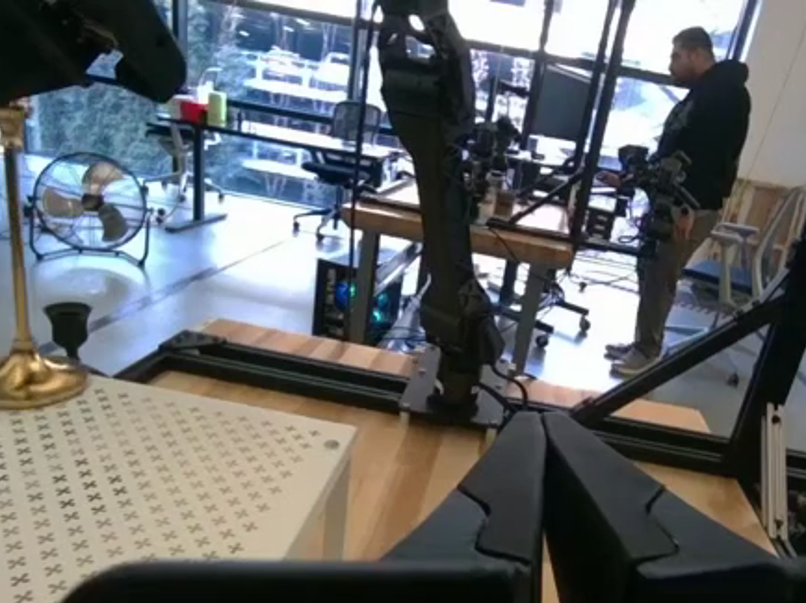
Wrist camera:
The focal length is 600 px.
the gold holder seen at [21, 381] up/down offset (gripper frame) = 3.9 inches down
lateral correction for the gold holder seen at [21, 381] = left
